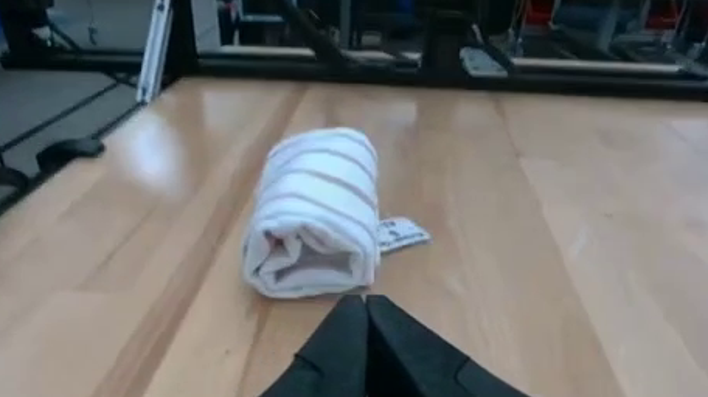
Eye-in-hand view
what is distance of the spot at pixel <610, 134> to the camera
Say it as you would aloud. Fifty-five centimetres
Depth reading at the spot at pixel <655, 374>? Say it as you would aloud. Twenty-six centimetres
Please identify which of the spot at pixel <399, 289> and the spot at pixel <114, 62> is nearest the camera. The spot at pixel <399, 289>
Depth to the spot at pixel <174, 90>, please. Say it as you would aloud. Sixty-four centimetres
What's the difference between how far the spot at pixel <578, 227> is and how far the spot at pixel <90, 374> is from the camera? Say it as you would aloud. Fifteen centimetres
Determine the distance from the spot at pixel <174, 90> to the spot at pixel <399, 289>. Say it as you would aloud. Forty-six centimetres
